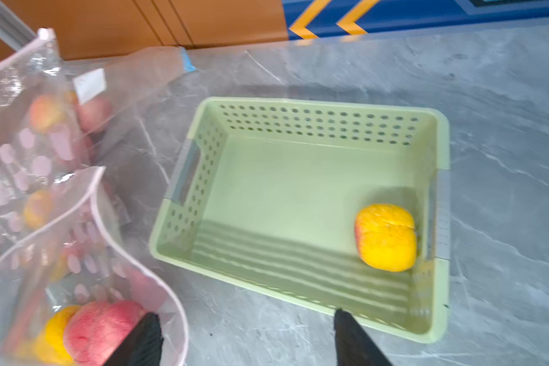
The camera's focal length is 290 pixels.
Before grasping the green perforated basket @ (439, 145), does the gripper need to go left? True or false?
False
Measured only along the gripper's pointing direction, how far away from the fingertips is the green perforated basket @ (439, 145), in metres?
Approximately 0.202 m
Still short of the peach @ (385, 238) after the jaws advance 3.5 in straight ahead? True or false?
True
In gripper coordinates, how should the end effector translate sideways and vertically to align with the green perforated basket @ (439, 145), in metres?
Right: 0.189 m and down: 0.024 m
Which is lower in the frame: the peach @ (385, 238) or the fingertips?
The fingertips
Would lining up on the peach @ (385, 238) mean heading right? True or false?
True
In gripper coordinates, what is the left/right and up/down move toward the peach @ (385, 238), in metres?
Right: 0.140 m and down: 0.107 m
